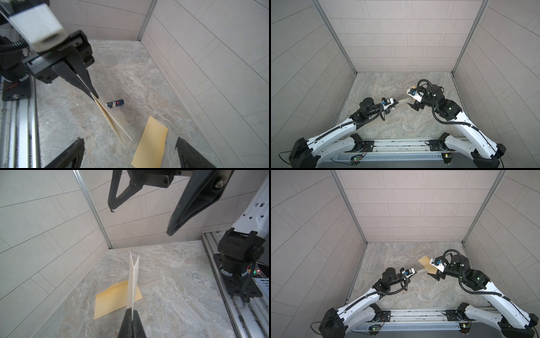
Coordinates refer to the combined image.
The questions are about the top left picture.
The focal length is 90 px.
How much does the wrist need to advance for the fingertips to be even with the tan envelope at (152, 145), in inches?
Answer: 8 inches.
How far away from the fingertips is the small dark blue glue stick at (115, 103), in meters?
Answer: Close to 0.35 meters.
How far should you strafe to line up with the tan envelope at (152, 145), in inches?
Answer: Estimate: 4 inches to the right.
